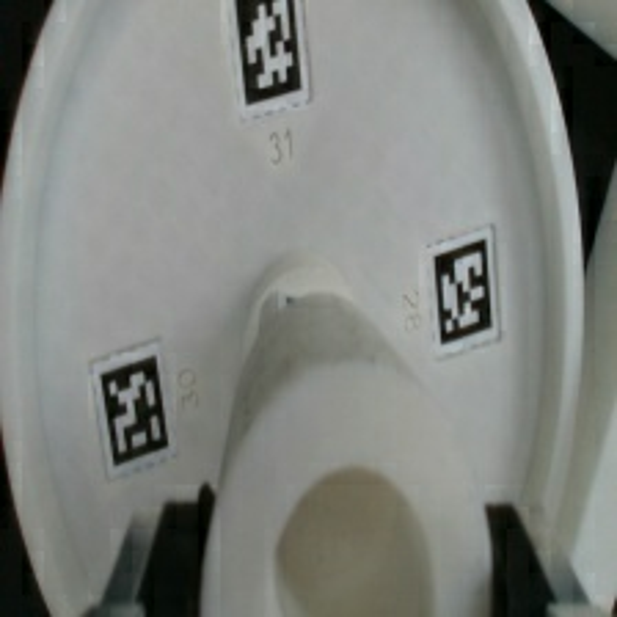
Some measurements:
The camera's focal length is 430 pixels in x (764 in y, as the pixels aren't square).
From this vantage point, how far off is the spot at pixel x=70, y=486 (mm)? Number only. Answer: 162
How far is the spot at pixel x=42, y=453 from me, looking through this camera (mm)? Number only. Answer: 156
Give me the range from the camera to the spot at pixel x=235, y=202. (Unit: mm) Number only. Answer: 157
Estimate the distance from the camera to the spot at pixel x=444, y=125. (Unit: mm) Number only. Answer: 160
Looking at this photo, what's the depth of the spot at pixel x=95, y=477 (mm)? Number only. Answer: 163
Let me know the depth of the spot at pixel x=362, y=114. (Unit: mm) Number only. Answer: 157
